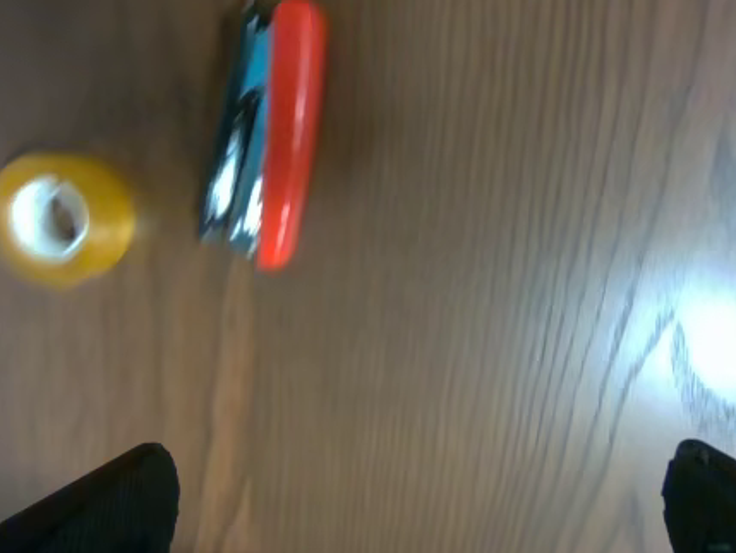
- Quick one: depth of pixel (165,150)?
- 25.1 centimeters.
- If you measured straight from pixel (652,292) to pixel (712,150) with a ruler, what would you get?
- ~6.0 centimeters
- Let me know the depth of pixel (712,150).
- The depth is 20.6 centimeters.
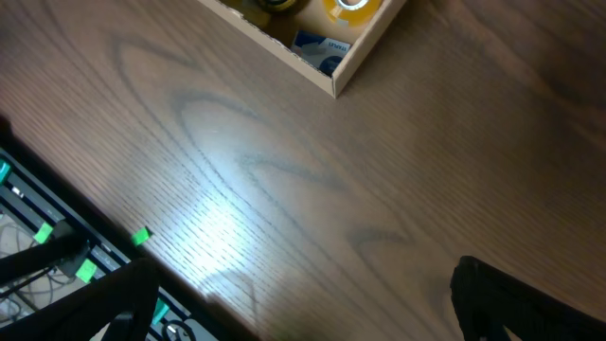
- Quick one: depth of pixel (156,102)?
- 32.8 centimeters.
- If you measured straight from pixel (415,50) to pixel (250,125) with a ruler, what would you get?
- ~17.7 centimeters
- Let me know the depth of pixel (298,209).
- The depth is 32.1 centimeters.
